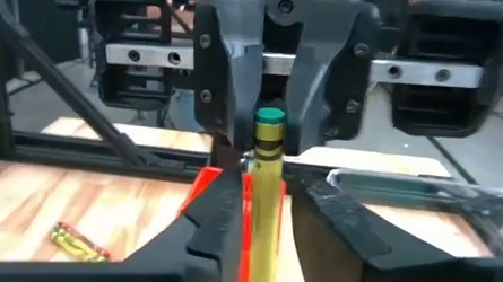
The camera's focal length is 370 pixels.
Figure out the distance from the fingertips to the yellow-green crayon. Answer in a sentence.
I'd put it at 0.9 cm.
